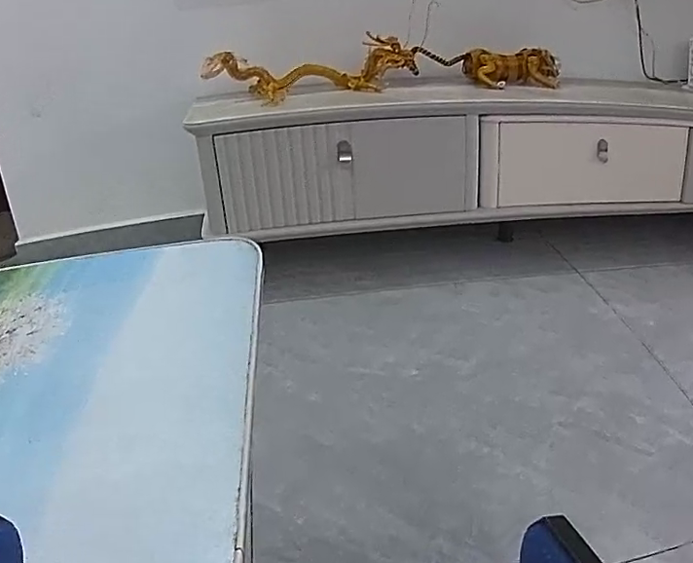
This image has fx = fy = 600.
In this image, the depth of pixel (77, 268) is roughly 0.46 m.
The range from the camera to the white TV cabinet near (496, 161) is 1.35 m.
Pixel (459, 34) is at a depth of 1.48 m.
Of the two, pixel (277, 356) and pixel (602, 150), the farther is pixel (602, 150).
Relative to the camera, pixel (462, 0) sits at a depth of 1.44 m.
